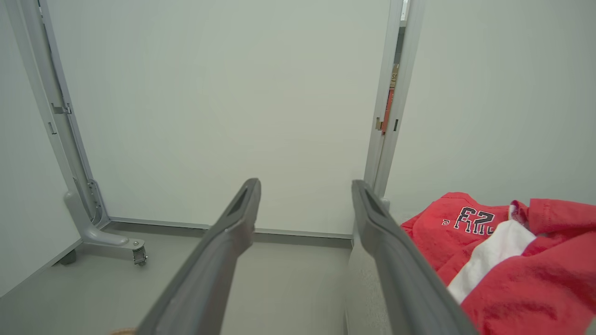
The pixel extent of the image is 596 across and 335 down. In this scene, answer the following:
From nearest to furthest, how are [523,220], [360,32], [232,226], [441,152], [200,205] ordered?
[232,226], [523,220], [360,32], [441,152], [200,205]

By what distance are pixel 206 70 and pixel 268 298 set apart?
68.0cm

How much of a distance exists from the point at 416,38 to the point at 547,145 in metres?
0.530

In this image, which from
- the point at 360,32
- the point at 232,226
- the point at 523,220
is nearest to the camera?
the point at 232,226

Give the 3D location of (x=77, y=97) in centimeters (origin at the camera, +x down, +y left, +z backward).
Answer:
(-21.7, 69.7, -69.5)

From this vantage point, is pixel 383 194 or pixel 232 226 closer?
pixel 232 226

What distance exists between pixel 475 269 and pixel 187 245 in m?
0.873

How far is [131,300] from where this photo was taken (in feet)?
2.065

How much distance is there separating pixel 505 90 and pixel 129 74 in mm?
1082

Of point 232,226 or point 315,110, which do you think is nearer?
point 232,226

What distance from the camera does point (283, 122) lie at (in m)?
0.691

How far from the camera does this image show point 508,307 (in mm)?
191

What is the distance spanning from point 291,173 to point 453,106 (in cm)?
51.4

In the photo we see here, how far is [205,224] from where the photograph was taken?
33.05 inches

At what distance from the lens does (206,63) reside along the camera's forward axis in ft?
2.103

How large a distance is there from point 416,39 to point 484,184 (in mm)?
502

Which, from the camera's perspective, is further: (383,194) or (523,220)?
(383,194)

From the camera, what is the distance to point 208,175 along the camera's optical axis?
0.768 metres

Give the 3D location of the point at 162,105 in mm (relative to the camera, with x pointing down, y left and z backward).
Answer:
(-185, 413, -692)

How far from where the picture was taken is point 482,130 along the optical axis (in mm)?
661

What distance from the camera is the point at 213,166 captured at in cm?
75.6

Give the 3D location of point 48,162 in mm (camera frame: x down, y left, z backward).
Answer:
(-12, 710, -618)

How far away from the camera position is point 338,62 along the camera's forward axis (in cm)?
62.3
